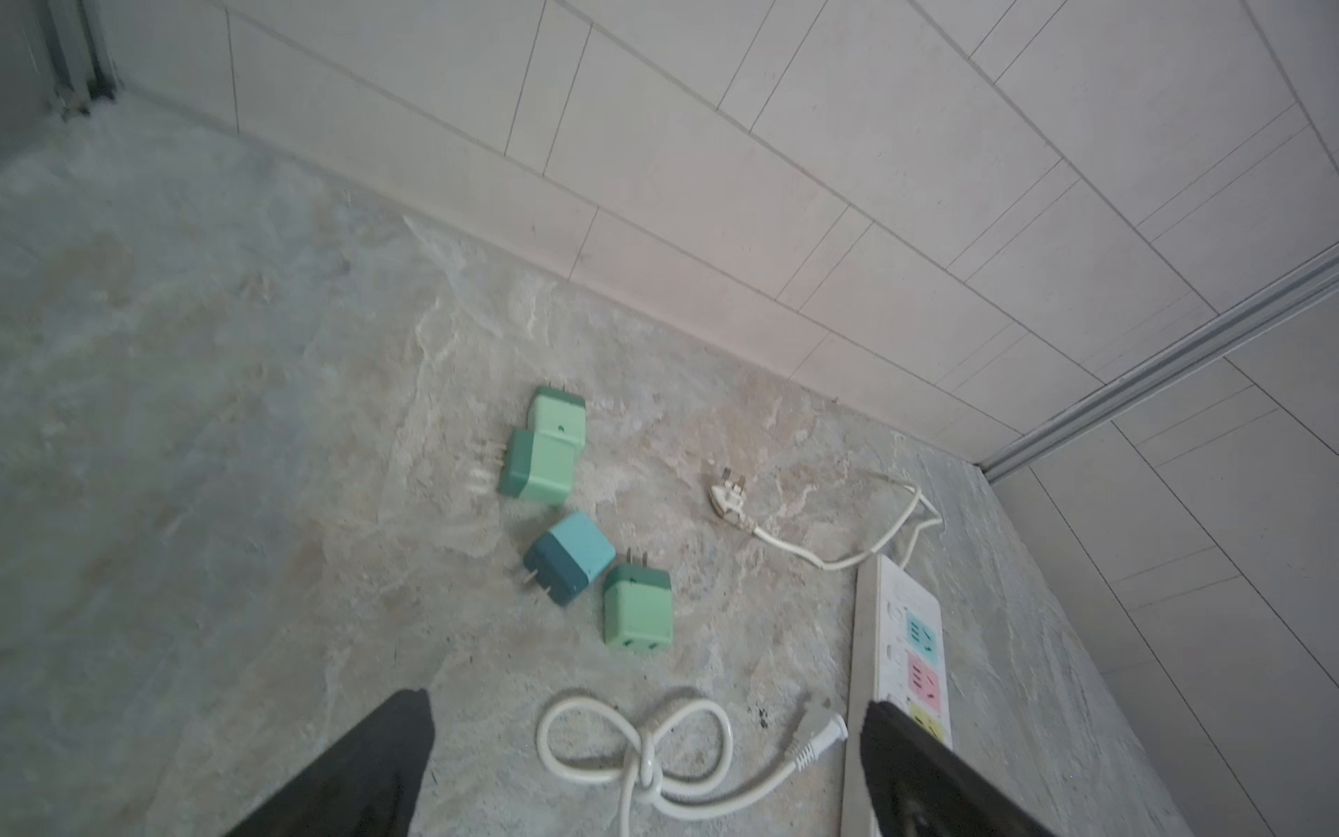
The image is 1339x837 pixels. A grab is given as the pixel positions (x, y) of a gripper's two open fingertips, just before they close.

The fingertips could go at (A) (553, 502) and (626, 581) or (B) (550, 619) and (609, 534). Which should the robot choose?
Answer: B

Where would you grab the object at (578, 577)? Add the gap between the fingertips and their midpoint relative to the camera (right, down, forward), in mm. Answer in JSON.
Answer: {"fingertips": [[537, 524], [600, 599]], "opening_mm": 62, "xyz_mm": [-54, 75, 305]}

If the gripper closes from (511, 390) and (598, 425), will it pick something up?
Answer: Yes

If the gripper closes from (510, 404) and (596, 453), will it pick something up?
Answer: Yes

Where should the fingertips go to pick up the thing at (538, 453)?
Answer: [[497, 430], [589, 466]]

